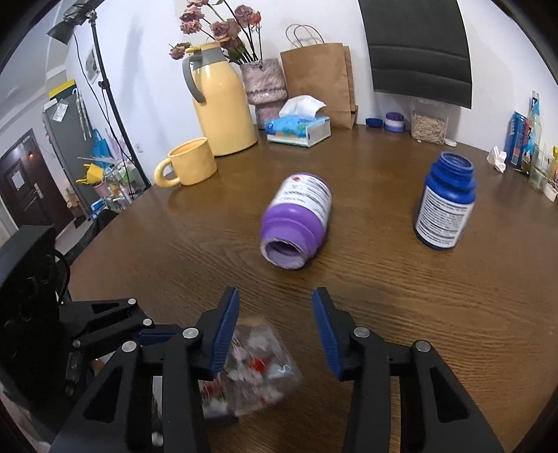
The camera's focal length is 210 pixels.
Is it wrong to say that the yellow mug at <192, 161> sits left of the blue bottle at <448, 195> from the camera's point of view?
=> No
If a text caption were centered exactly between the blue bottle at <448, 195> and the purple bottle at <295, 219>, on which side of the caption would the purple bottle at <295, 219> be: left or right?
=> Left
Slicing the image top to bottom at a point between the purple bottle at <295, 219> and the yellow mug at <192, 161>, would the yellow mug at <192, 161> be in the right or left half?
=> Left
